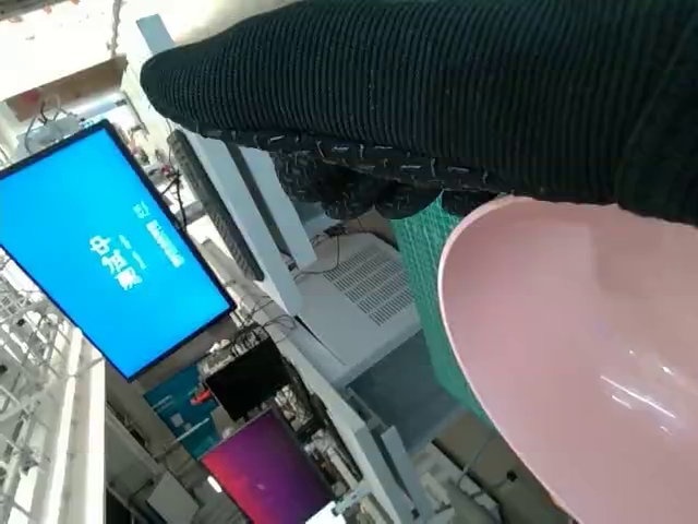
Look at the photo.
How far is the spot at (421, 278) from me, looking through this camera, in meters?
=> 0.403 meters.
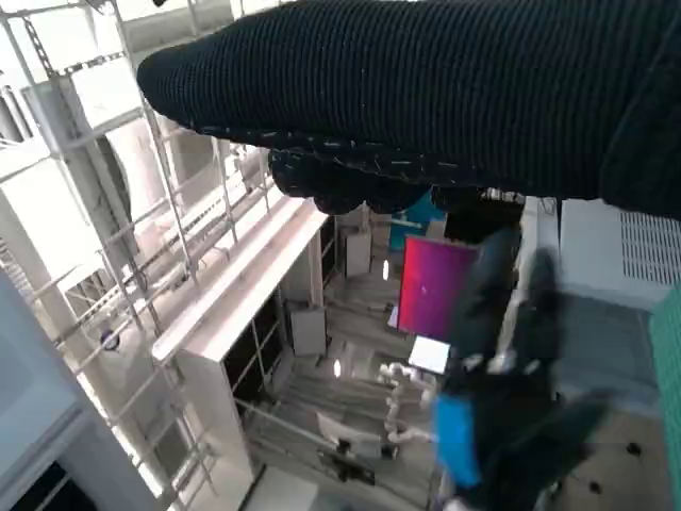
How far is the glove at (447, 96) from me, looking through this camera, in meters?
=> 0.062 meters.
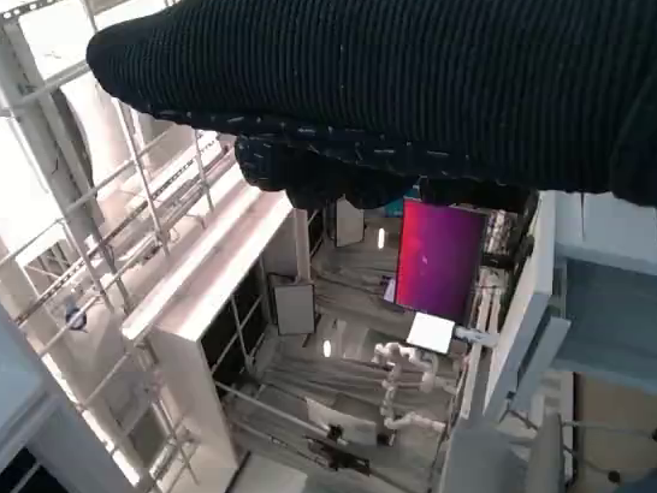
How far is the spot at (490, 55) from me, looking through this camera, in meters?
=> 0.062 meters.
